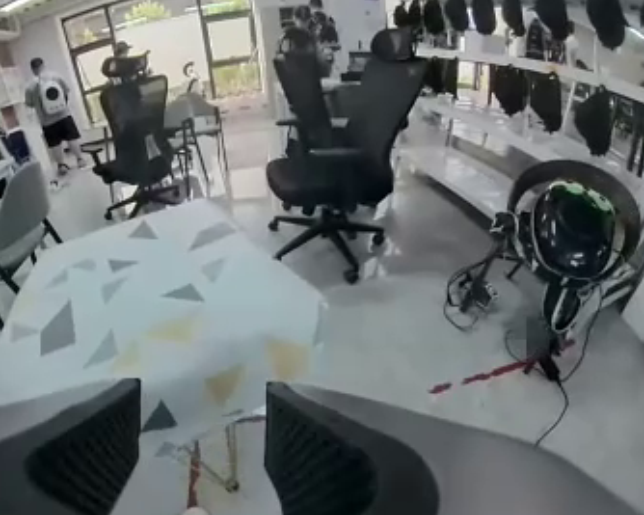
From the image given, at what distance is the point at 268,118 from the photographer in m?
4.551

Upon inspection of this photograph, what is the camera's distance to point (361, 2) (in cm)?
421.4

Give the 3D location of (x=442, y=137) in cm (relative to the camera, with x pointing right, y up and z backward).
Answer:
(129.7, 118.3, -302.2)

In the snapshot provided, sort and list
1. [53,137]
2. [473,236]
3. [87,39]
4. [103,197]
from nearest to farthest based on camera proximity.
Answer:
[473,236] → [103,197] → [53,137] → [87,39]

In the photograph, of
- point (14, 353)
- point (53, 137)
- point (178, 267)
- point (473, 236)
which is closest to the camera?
point (14, 353)

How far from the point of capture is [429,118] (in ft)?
10.547

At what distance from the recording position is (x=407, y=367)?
114.2 centimetres

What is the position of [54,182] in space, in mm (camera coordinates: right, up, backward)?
(-3181, 952, -2467)

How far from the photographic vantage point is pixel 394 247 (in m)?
1.751

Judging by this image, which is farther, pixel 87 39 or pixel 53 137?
pixel 87 39

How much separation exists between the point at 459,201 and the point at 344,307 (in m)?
1.485

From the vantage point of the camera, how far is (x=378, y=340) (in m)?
1.230

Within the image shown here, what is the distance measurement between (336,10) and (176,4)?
8.766ft

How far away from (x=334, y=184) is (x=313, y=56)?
0.695m

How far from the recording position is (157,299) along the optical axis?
407 mm

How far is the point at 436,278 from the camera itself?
156.5cm

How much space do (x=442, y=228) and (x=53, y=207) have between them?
3407 millimetres

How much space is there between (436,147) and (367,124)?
1622mm

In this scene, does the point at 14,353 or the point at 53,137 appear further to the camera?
the point at 53,137

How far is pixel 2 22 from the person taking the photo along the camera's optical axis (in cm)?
193.4

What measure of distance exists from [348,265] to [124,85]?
1.605 meters

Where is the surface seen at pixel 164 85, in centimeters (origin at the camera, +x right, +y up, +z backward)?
(-91.6, 111.8, -148.3)
